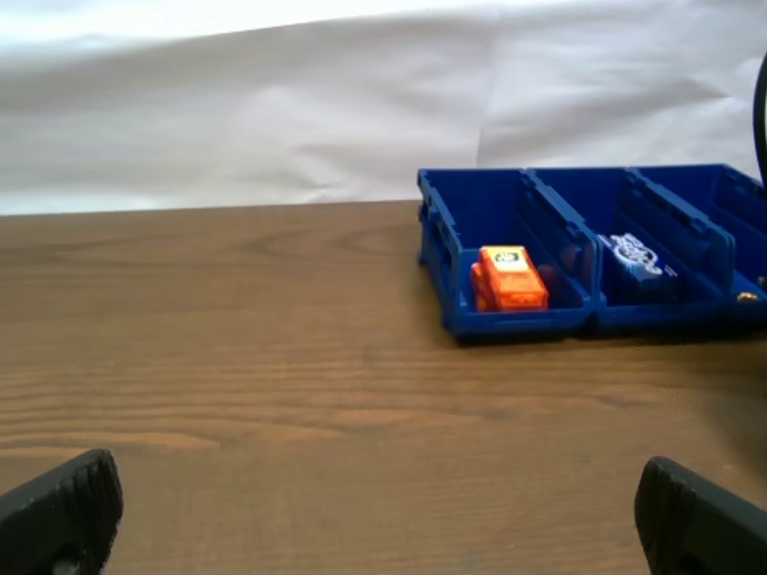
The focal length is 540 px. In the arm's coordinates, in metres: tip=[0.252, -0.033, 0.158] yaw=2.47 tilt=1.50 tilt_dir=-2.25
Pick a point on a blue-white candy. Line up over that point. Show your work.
Blue-white candy: at (635, 255)
Where the gripper would land: below the picture
Offset right in the picture: about 0.192 m
Offset up in the picture: about 0.320 m
Picture right, in the arm's axes = (cos(yaw), sin(yaw)) = (cos(2.47), sin(2.47)) = (-0.783, 0.622)
Picture up, in the arm's axes = (-sin(yaw), cos(yaw)) = (-0.622, -0.783)
Move = offset right * picture right + offset up * picture up = 0.192 * (-0.783, 0.622) + 0.320 * (-0.622, -0.783) = (-0.349, -0.131) m
New position = tip + move = (0.252, -0.033) + (-0.349, -0.131) = (-0.097, -0.164) m
Length of the move = sqrt((-0.349)^2 + (-0.131)^2) = 0.373 m
Already lined up (within 0.02 m)? 0.373 >= 0.02, so no
